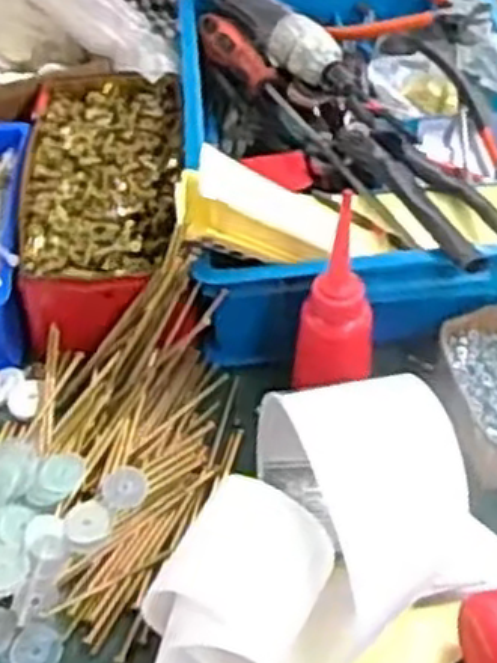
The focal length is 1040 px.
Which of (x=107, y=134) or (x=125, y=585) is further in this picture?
(x=107, y=134)

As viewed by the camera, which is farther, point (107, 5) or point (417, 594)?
point (107, 5)

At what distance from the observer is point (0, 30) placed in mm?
851

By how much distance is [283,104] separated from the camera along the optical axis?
0.79m

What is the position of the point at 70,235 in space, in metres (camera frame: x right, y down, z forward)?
(-0.123, -0.067, 0.734)

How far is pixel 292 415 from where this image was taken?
561 millimetres

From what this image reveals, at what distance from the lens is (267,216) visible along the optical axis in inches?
26.26

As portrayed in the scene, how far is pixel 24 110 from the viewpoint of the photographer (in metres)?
0.82

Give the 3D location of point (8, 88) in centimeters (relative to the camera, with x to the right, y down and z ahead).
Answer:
(-19.0, -19.3, 83.1)

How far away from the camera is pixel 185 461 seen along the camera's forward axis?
0.64 m

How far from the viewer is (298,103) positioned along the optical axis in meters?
0.81

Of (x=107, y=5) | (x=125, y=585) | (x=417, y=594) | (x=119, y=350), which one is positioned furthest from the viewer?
(x=107, y=5)

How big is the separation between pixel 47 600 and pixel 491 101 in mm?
509

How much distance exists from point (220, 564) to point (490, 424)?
0.640ft

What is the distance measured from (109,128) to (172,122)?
0.05 metres

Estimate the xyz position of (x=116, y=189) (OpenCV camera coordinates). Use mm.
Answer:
(-98, -106, 779)

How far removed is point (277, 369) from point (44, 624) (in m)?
0.22

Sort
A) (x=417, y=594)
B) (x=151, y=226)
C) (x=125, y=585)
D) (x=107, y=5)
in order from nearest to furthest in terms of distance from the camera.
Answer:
(x=417, y=594)
(x=125, y=585)
(x=151, y=226)
(x=107, y=5)

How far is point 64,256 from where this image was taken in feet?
2.36

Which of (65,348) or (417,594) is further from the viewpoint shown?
(65,348)

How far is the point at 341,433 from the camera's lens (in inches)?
22.00

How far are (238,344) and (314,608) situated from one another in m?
0.21

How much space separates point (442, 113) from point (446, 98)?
1.3cm
